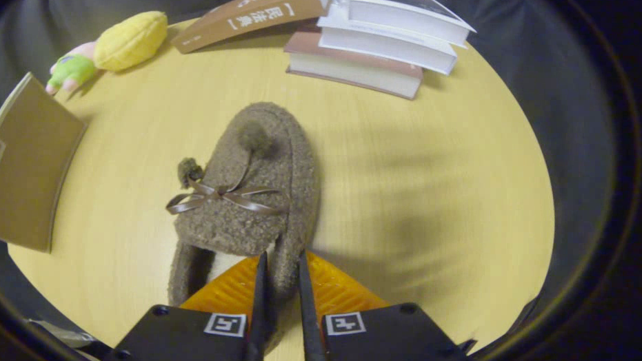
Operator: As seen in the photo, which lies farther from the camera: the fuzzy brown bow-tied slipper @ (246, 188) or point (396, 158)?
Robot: Point (396, 158)
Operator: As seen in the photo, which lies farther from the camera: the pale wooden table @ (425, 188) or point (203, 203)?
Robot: The pale wooden table @ (425, 188)
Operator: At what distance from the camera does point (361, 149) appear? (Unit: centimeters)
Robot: 22.6cm
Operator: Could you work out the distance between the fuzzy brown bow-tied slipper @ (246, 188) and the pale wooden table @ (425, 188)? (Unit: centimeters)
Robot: 17.3cm
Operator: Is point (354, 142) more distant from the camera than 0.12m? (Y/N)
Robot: Y
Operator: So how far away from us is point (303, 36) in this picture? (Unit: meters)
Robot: 0.234m
